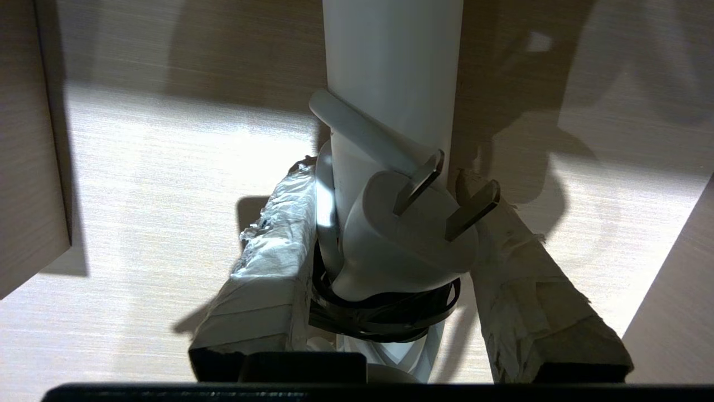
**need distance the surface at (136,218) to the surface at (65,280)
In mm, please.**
About 51 millimeters.

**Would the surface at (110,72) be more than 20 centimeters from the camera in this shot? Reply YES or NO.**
NO.

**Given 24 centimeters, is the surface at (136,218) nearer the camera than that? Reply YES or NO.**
YES.

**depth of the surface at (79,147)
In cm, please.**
About 15.6 centimeters.

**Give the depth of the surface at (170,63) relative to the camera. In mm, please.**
About 146 millimeters.

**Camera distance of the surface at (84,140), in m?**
About 0.155 meters.

